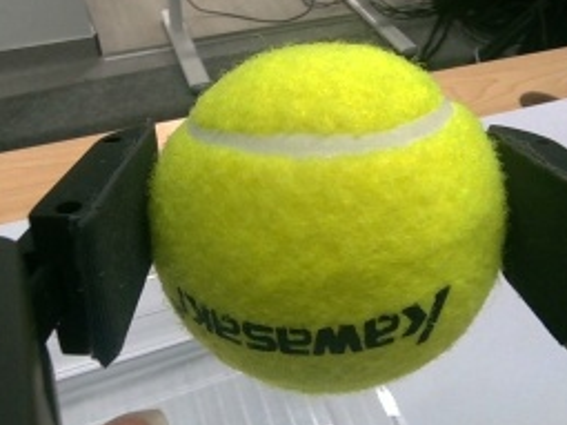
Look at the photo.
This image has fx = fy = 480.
For the point at x=150, y=368 versus the yellow tennis ball seen at x=323, y=214, closer to the camera is the yellow tennis ball seen at x=323, y=214.
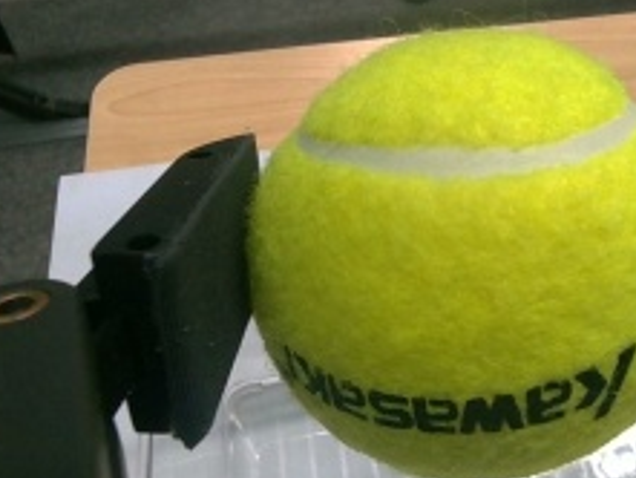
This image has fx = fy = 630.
For the ball seen at x=473, y=257 versus the point at x=7, y=67, closer to the camera is the ball seen at x=473, y=257.
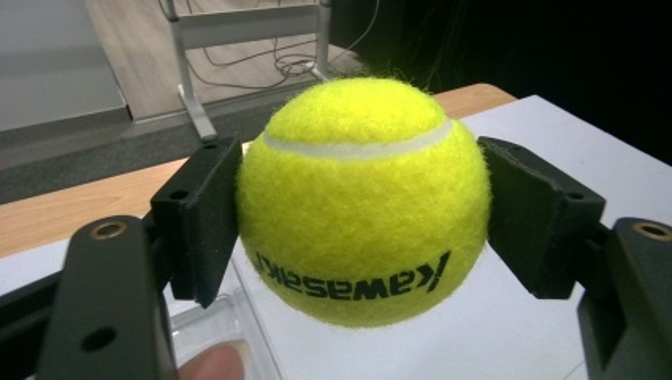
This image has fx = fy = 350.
For the point at x=493, y=89 versus the tennis ball seen at x=360, y=197, closer to the camera is the tennis ball seen at x=360, y=197.
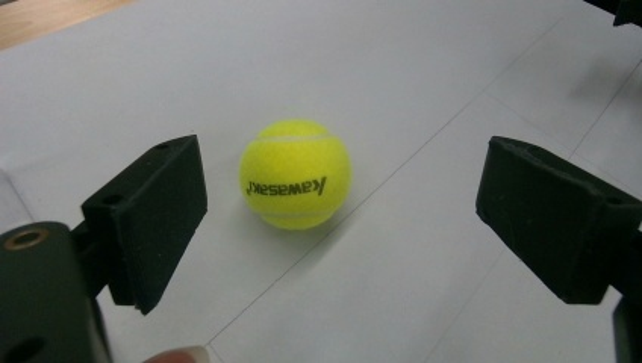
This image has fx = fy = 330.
For the point at x=326, y=56 versus the point at x=277, y=126, closer to the camera is the point at x=277, y=126.
